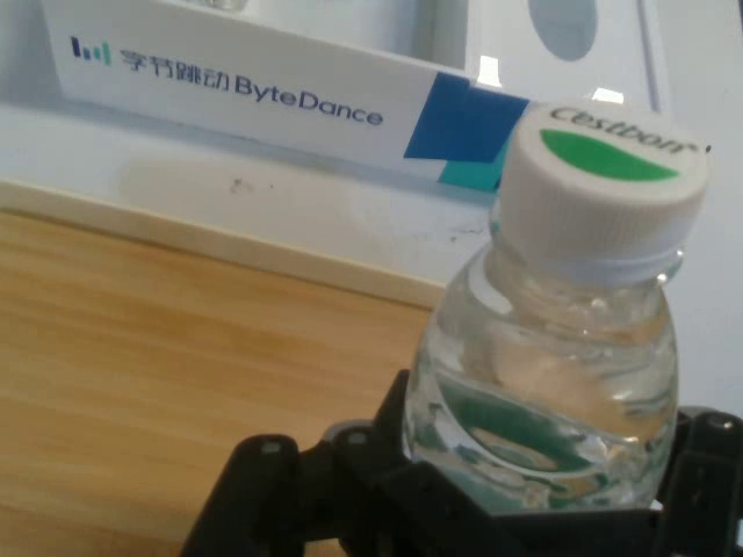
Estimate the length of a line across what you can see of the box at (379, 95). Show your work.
Physical size ≈ 30.1 cm
Opposite edges: (67, 95), (664, 95)
Size in pixels = 664 − 67 = 597 px
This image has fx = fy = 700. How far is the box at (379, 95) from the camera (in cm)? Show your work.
Distance from the camera = focal length × physical size / size in pixels = 700 × 30.1 / 597 = 35.3 cm
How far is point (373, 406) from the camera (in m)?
0.323
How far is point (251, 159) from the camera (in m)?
0.373
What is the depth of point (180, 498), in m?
0.284
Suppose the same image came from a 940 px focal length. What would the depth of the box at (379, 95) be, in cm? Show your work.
Distance from the camera = focal length × physical size / size in pixels = 940 × 30.1 / 597 = 47.4 cm
